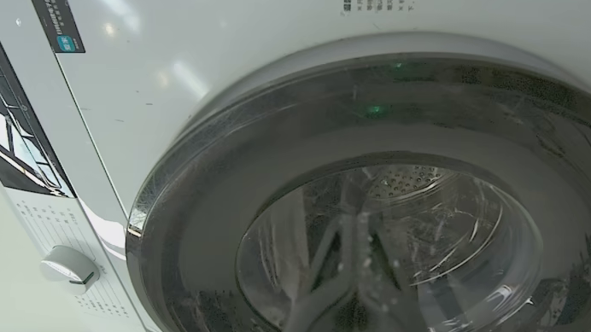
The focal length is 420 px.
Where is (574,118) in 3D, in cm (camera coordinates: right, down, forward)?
(18.1, -3.2, 25.8)

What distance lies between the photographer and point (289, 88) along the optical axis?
0.863ft

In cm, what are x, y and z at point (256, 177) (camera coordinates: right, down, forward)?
(-2.8, 0.8, 31.8)

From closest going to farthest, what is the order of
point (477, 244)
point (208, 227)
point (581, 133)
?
point (581, 133)
point (208, 227)
point (477, 244)

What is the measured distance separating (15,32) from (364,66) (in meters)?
0.252

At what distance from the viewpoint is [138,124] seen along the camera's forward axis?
1.163 feet

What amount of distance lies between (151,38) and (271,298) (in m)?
0.288

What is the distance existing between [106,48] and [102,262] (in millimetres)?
238

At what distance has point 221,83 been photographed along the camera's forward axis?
32.6 cm

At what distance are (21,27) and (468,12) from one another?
12.16 inches

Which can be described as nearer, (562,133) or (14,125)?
(562,133)

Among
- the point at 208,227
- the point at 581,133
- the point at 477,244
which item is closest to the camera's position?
the point at 581,133

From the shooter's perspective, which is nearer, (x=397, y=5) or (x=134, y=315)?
(x=397, y=5)

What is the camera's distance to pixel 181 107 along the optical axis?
34.2cm

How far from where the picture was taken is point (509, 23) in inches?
11.01

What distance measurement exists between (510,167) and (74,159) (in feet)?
1.167

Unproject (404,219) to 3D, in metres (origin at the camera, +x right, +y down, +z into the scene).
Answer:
(0.114, 0.056, 0.433)

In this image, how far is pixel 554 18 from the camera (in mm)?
275

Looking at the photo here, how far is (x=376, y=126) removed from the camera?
0.914 feet

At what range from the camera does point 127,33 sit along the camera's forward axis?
12.36 inches

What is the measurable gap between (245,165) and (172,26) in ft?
0.344

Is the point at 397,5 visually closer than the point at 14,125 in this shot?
Yes

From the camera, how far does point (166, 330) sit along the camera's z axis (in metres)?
0.435
